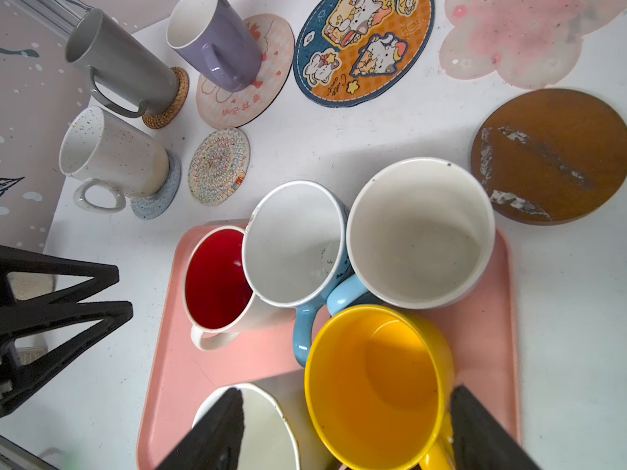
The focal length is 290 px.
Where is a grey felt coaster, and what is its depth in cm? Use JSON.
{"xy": [151, 206], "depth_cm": 43.4}
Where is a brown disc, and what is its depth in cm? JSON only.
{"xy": [553, 145], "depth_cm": 23.6}
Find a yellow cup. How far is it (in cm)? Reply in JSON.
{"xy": [381, 374], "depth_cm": 24.8}
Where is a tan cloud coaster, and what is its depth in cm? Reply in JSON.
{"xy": [154, 120], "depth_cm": 48.5}
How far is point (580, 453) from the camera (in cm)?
19.7
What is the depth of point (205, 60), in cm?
35.8
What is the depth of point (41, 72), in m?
0.594
